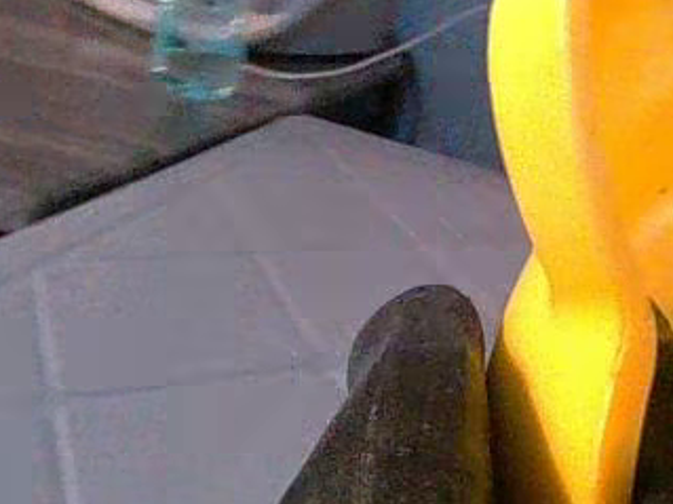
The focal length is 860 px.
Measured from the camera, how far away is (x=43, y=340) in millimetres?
297

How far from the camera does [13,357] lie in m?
0.286

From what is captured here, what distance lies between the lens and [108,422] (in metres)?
0.264

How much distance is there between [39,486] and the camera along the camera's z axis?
0.769 feet

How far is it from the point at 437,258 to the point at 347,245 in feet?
0.154

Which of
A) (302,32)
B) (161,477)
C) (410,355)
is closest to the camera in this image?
(410,355)

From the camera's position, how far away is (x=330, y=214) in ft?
1.507

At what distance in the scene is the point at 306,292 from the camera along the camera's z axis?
1.204 feet

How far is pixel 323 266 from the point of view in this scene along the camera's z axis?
1.296 ft

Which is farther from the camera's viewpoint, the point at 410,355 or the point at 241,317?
the point at 241,317

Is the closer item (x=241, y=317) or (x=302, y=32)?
(x=241, y=317)

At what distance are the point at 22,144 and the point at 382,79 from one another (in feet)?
1.450

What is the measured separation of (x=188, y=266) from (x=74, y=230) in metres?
0.053

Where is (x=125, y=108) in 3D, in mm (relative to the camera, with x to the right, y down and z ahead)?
(-127, -87, 542)

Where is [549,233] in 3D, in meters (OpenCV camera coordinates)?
(0.017, -0.002, 0.065)

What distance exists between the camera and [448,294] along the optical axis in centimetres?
8.2

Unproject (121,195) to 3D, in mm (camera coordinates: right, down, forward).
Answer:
(-102, -27, 425)

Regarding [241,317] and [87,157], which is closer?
[241,317]

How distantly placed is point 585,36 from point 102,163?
1.363 ft

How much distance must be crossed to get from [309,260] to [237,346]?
8.9cm

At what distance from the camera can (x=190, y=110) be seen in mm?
566

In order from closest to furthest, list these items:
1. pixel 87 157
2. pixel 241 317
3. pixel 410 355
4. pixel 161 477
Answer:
pixel 410 355 < pixel 161 477 < pixel 241 317 < pixel 87 157
